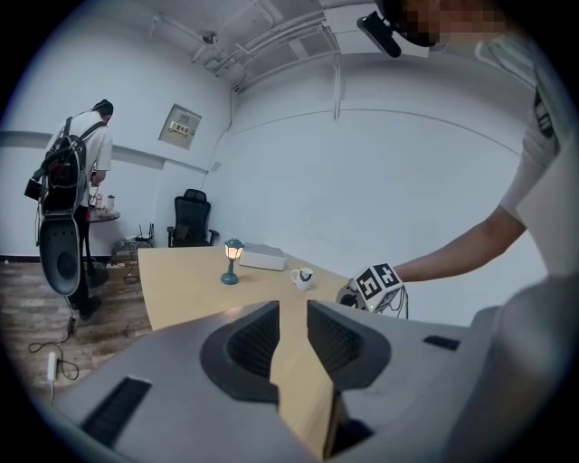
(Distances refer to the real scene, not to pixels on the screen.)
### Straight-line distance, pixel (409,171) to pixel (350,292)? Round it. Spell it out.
Thirty-eight inches

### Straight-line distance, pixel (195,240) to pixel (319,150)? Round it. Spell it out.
Seventy-six inches

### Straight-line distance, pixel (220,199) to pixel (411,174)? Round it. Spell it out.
Eighty-three inches

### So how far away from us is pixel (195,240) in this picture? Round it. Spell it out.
Sixty-eight inches

